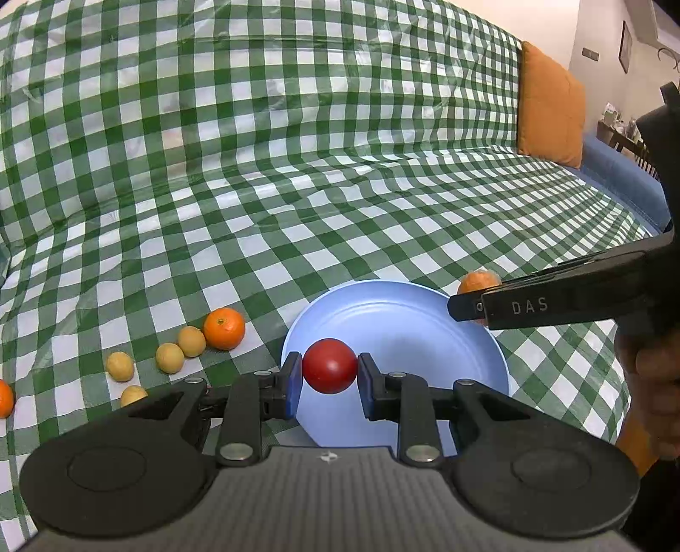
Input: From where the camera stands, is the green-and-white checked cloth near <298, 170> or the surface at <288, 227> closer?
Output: surface at <288, 227>
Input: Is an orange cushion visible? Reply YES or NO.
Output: YES
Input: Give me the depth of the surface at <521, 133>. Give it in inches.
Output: 33.3
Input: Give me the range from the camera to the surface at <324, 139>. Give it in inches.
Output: 22.2
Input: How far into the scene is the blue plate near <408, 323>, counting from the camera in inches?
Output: 12.0
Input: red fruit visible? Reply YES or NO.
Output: YES
